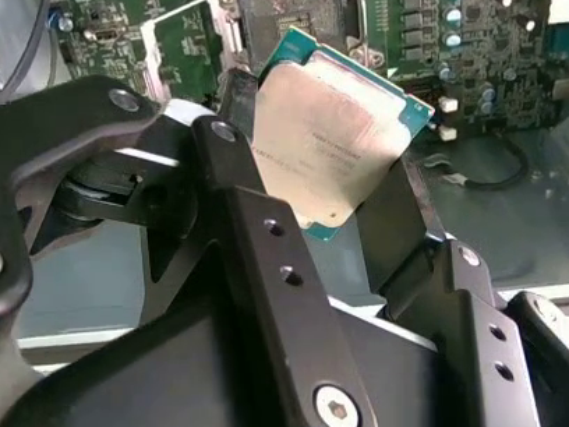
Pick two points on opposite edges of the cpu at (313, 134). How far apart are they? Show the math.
Real size: about 3.9 cm
Edges: (256, 99), (383, 176)
Size in pixels = sqrt((383 - 256)^2 + (176 - 99)^2) = 149 px
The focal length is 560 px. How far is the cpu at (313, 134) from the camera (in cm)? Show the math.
Depth = focal length * real size / size in pixels = 560 * 3.9 / 149 = 14.7 cm
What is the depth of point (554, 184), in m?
0.304
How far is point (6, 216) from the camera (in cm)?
7.0
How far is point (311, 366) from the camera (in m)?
0.066
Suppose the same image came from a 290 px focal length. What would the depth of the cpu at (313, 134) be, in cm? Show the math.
Depth = focal length * real size / size in pixels = 290 * 3.9 / 149 = 7.6 cm
